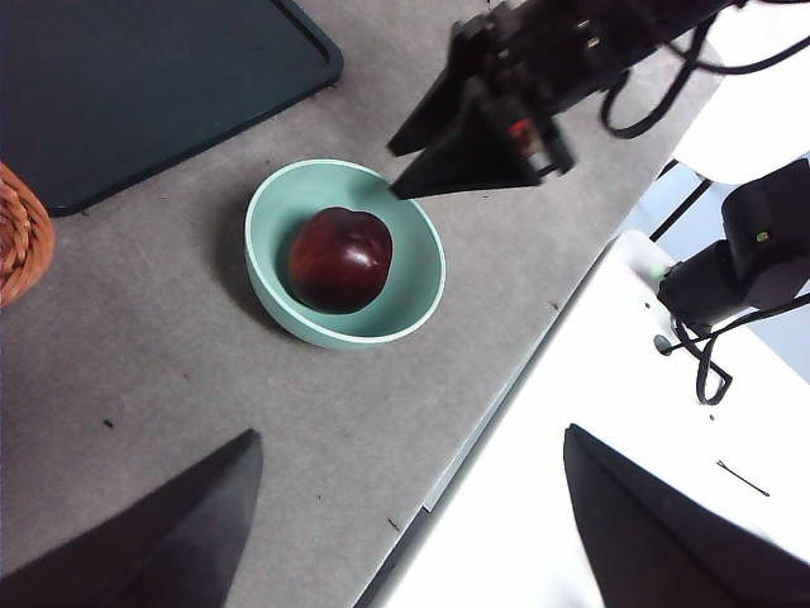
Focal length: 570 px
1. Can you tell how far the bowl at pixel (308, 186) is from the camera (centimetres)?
36.0
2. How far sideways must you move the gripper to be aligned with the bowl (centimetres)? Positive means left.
6.8
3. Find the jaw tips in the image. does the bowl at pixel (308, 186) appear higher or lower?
higher
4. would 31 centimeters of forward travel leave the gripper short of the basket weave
no
